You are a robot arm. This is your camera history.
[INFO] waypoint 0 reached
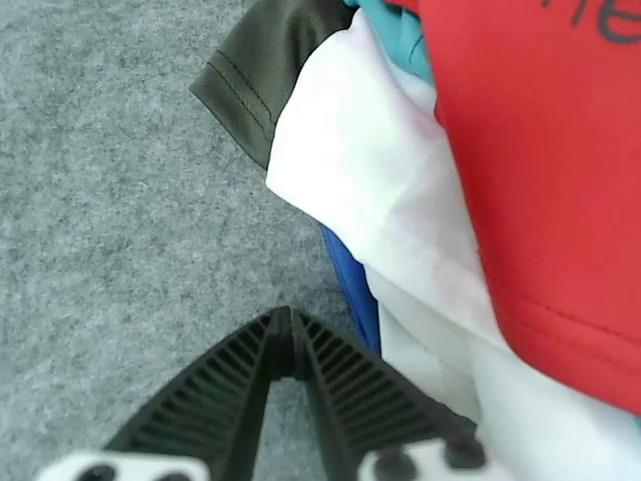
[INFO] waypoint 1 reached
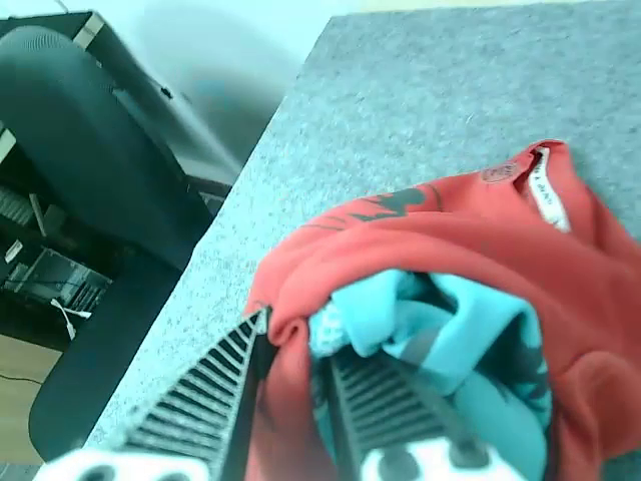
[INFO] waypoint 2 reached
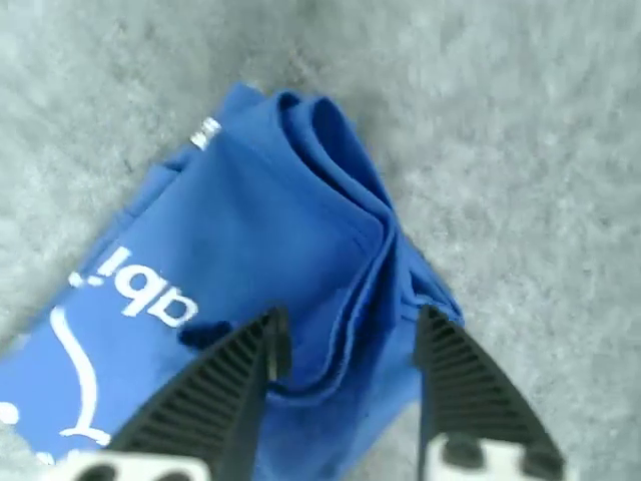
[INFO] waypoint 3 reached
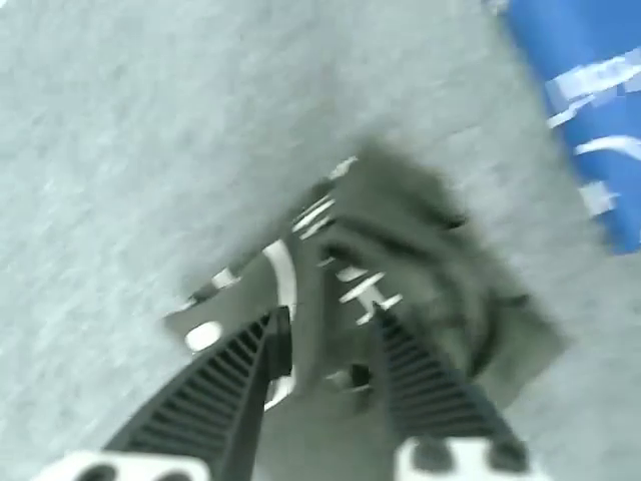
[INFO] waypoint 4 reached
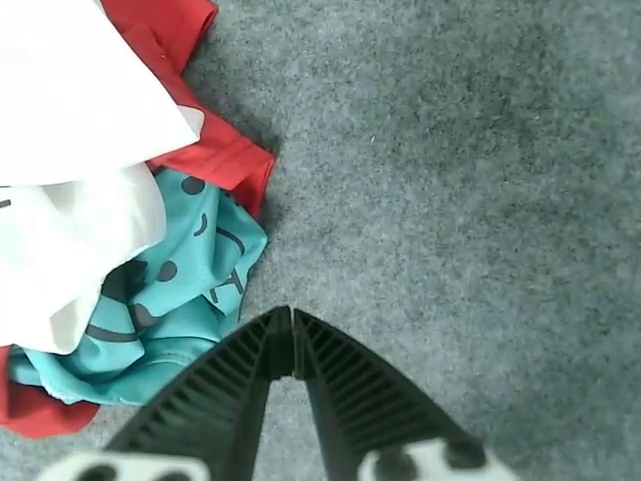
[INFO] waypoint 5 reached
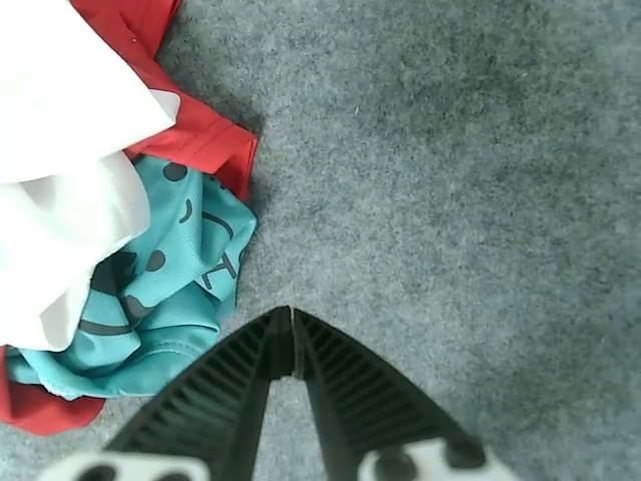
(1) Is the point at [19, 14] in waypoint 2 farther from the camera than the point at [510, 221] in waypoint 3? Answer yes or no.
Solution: no
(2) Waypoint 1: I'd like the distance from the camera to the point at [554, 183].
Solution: 29.0 centimeters
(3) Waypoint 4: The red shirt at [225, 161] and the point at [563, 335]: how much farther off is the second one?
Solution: 4.3 centimeters
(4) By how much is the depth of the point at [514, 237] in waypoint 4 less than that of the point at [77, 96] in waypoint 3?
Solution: 4.5 centimeters
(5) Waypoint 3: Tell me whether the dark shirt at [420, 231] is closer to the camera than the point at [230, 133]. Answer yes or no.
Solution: yes
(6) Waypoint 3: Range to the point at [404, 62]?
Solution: 24.8 centimeters
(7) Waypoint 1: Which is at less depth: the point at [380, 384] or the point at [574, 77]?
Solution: the point at [380, 384]
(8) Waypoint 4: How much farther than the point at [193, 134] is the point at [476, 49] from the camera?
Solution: 3.8 centimeters
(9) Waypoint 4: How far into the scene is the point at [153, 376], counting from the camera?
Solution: 20.0 centimeters
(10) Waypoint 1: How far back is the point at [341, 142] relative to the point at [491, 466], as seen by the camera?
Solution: 35.5 centimeters
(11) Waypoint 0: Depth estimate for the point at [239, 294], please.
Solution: 15.8 centimeters
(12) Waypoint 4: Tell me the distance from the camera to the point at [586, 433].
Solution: 24.1 centimeters
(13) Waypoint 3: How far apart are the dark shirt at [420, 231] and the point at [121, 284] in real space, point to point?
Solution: 16.5 centimeters
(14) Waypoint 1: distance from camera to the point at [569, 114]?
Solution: 33.9 centimeters
